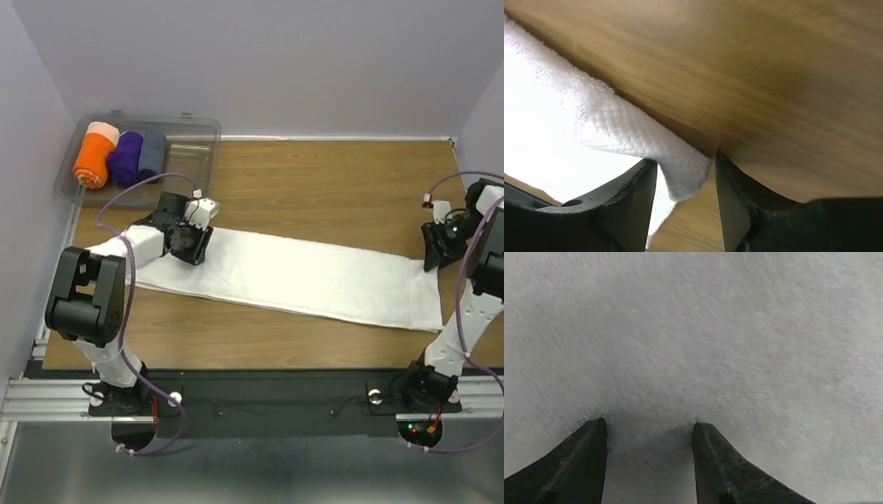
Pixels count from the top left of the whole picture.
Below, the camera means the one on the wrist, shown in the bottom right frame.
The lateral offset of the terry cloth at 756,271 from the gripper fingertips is 3.4 centimeters right.
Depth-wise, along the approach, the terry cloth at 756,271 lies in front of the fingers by 3.6 centimeters.
